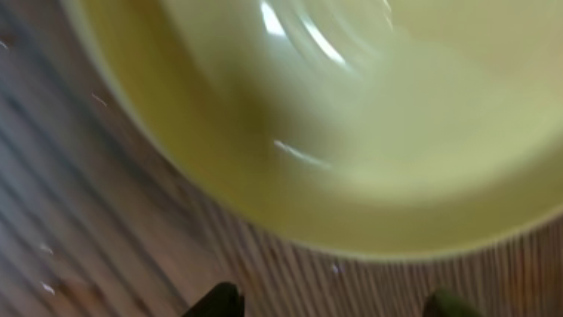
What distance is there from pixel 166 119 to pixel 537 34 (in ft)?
0.347

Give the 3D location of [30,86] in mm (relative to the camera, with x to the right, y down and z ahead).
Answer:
(-56, -16, 114)

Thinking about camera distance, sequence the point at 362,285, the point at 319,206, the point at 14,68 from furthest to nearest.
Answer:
the point at 362,285, the point at 319,206, the point at 14,68

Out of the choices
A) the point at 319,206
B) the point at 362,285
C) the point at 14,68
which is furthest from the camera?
the point at 362,285

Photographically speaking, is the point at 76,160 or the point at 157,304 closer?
the point at 76,160

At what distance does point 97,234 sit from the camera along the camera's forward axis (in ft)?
0.440

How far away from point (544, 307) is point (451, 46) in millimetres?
138

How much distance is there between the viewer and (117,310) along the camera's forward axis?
0.146 meters

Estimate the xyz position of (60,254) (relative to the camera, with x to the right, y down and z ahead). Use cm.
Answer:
(-5.7, 2.5, 13.4)

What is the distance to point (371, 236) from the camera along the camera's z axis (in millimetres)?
146

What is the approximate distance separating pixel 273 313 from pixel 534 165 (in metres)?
0.099

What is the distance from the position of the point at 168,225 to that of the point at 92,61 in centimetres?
4.9

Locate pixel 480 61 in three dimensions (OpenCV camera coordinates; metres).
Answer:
(0.057, -0.028, 0.132)

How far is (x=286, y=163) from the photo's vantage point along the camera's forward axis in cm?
13.7

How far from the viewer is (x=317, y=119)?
0.132 m

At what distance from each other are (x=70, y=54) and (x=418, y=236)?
4.25 inches

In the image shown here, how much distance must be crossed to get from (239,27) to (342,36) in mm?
26

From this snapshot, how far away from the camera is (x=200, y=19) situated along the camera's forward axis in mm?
116

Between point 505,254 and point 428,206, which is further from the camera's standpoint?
point 505,254

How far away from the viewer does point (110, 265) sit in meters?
0.139

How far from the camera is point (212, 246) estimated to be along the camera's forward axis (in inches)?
5.70

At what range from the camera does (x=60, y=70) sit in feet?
0.375

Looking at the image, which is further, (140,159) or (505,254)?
(505,254)
